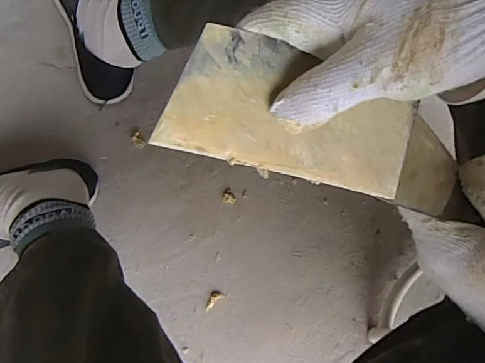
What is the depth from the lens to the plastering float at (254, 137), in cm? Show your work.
Edges: (176, 83), (409, 137)
Actual span across the view ≈ 13.5 cm
Span in pixels = sqrt((409 - 176)^2 + (137 - 83)^2) = 239 px
Focal length ≈ 440 px
Distance = focal length * actual span / span in pixels = 440 * 13.5 / 239 = 24.9 cm
